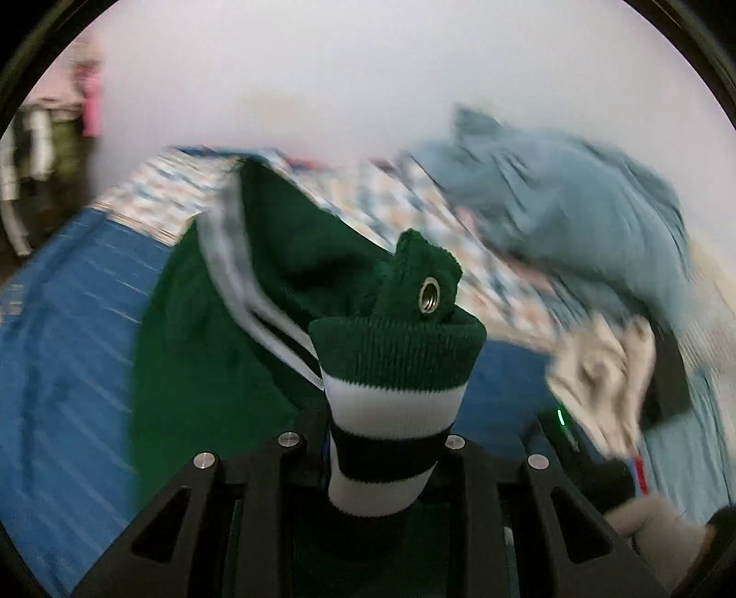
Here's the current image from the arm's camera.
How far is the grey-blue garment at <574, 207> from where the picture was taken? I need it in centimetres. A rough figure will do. Somewhere near 57 cm.
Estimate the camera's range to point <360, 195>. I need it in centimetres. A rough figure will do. Around 95 cm.
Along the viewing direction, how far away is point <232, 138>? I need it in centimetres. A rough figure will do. I'd say 98 cm.
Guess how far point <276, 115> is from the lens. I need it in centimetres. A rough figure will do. About 92 cm from the camera.
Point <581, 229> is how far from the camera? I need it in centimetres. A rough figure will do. Maybe 56 cm.
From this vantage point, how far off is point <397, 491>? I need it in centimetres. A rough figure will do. Roughly 6 cm.
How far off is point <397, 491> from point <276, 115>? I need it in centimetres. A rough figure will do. roughly 131 cm
